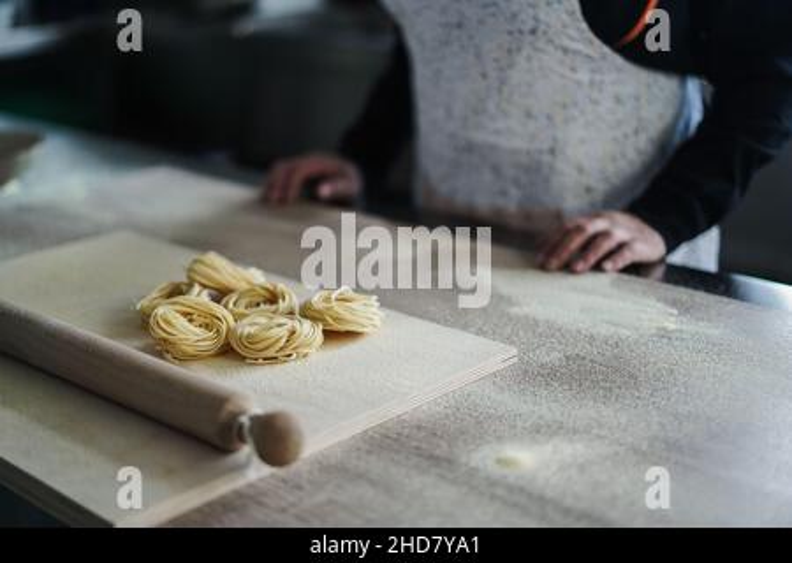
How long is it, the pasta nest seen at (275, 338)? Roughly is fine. Somewhere around 7 centimeters.
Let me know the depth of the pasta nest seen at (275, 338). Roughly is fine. I'd estimate 117 centimeters.
